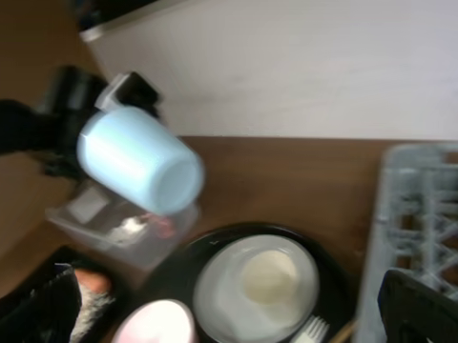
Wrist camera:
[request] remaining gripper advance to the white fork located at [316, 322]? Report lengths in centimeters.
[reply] 21 centimeters
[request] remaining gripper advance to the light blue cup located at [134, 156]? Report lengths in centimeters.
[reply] 16 centimeters
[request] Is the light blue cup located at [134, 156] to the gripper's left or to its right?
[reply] left
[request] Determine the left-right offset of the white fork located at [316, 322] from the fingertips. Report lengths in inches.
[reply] right: 5 inches
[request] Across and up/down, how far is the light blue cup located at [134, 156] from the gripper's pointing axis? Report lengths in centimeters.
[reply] left: 7 centimeters / down: 2 centimeters
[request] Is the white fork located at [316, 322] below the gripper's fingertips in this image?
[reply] yes
